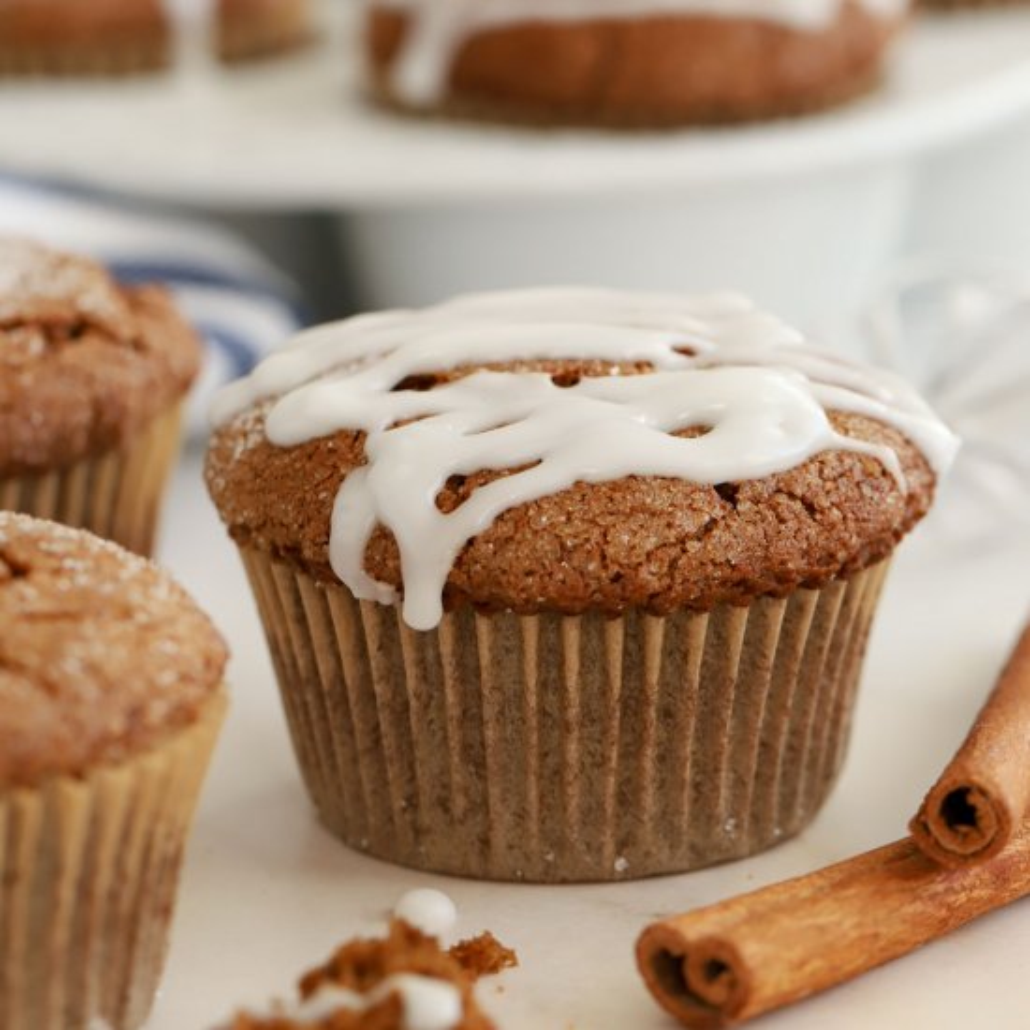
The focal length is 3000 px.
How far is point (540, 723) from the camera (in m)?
0.318
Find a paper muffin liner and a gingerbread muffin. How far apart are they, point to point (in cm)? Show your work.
Paper muffin liner: at (568, 729), depth ≈ 31.7 cm
Gingerbread muffin: at (572, 572), depth ≈ 30.4 cm
Gap across the image ≈ 1.7 cm
Depth gap = 31.7 − 30.4 = 1.3 cm
Straight-line distance = √(gap across the image² + depth gap²) = √(1.7² + 1.3²) = 2.1 cm
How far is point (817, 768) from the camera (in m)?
0.334
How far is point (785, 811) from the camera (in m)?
0.331
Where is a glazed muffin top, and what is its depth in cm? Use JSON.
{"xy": [572, 454], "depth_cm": 30.7}
